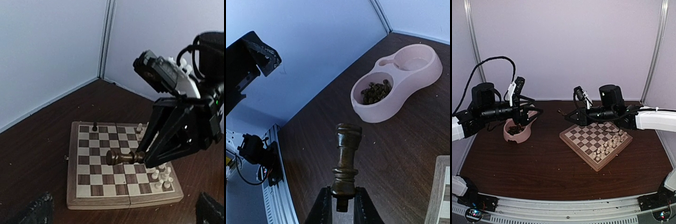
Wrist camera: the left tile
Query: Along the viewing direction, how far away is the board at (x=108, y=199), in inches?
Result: About 14.7 inches from the camera.
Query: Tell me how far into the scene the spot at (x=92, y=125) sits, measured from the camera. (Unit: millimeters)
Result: I'd estimate 575 millimeters.
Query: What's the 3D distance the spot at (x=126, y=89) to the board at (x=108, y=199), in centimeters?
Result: I'd say 63.1 centimeters.
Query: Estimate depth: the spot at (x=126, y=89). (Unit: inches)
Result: Roughly 36.0 inches.
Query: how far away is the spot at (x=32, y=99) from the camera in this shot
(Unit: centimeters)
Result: The depth is 63.5 centimeters.
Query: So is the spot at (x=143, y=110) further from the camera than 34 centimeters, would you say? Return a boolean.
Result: true
